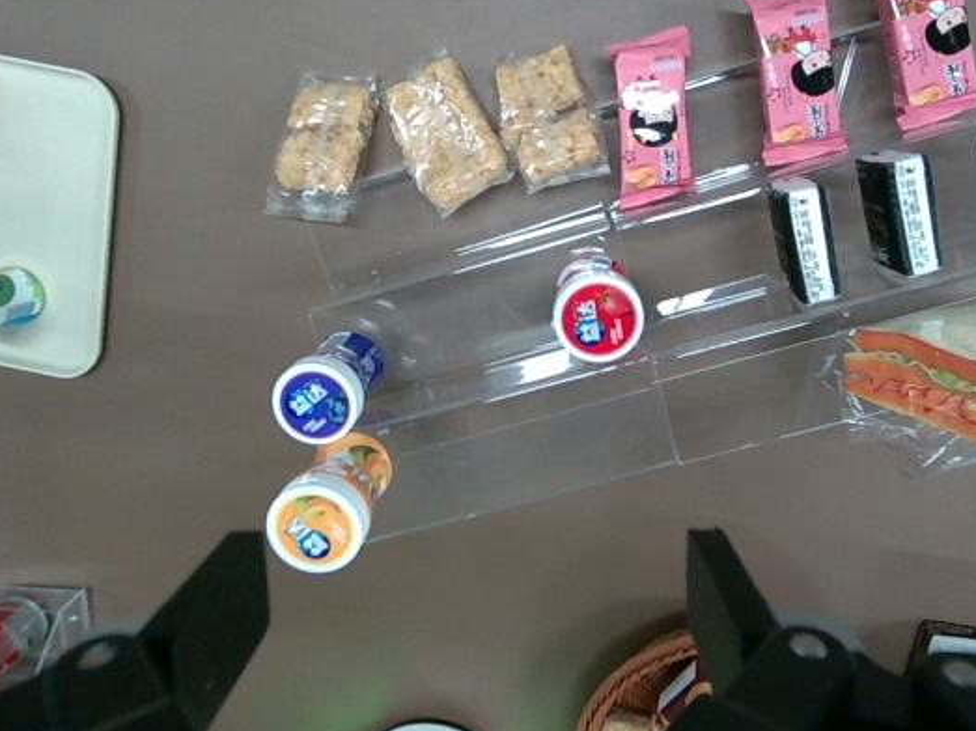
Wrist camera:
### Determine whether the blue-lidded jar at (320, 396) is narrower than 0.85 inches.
No.

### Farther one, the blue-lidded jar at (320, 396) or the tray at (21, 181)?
The tray.

